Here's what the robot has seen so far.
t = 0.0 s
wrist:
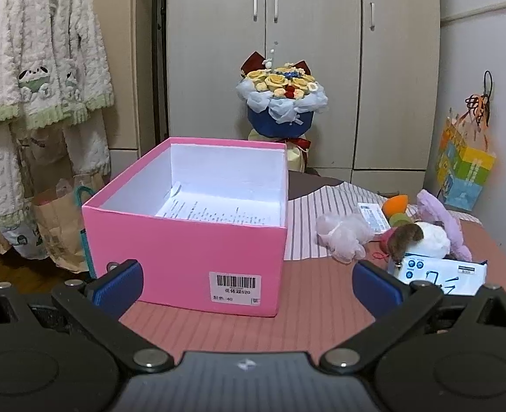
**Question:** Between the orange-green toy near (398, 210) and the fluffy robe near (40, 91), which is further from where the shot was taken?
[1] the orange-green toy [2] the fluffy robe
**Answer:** 2

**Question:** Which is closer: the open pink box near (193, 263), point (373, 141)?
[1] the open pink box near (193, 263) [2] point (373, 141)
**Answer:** 1

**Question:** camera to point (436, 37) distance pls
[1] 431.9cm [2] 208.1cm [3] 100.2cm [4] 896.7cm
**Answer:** 3

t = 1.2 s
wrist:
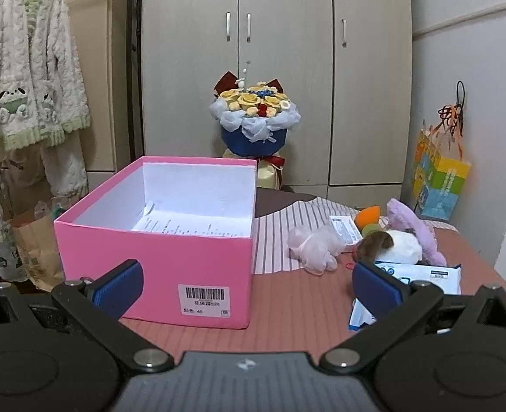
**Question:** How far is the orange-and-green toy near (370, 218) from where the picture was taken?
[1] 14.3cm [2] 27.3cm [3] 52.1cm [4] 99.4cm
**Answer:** 3

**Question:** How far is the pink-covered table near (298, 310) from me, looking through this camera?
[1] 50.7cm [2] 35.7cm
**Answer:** 2

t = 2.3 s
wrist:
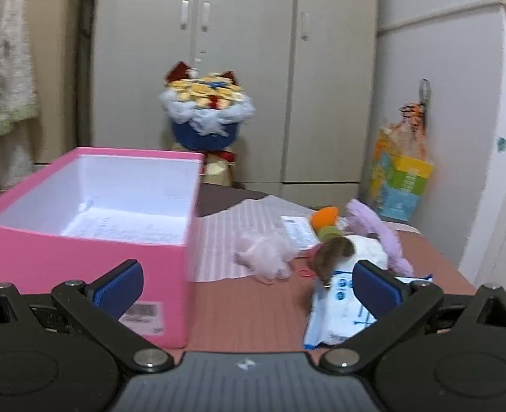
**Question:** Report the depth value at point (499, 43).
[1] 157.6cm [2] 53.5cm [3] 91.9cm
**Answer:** 2

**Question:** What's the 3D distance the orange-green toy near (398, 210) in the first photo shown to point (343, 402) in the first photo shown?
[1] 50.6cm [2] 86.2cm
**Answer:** 1

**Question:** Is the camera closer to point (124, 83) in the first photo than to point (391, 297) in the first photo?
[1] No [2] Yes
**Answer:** 1

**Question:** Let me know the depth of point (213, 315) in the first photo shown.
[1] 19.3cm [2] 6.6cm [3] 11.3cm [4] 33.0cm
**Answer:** 4

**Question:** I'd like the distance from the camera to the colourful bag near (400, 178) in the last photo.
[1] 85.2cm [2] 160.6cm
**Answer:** 1

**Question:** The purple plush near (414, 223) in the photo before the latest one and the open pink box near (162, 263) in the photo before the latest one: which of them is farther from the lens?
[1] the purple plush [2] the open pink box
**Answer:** 1

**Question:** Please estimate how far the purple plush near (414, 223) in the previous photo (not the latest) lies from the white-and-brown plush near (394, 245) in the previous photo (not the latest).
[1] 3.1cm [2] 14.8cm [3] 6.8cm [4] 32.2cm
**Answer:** 3

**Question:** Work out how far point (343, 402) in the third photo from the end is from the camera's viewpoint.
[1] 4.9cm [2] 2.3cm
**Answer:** 1

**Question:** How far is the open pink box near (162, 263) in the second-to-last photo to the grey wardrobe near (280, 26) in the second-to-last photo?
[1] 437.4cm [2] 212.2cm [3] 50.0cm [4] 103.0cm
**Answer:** 4

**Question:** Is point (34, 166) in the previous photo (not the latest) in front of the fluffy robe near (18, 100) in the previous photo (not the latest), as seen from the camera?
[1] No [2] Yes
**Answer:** 1

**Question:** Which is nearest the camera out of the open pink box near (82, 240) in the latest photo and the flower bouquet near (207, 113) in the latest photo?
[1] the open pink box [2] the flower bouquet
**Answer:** 1

